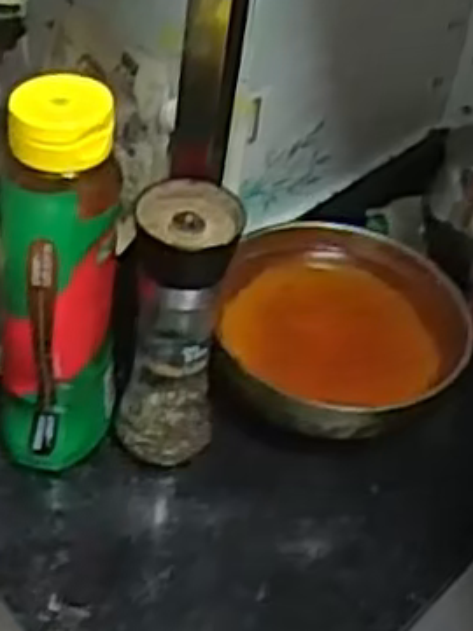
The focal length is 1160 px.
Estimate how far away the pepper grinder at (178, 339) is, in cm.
69.1
